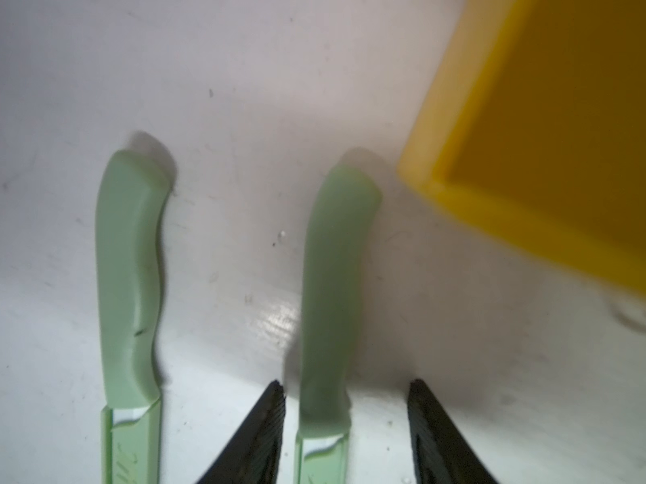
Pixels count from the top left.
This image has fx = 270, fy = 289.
How far must I translate sideways so my jaws align with the green knife at column 135, row 184? (Unit: cm) -> left 6.5cm
For alignment with the green knife at column 135, row 184, how much vertical motion in the tool frame does the gripper need? (Unit: cm) -> up 6.4cm
Along the approach axis only, how far from the fingertips to the green knife at column 135, row 184? (Unit: cm) -> 2.0cm
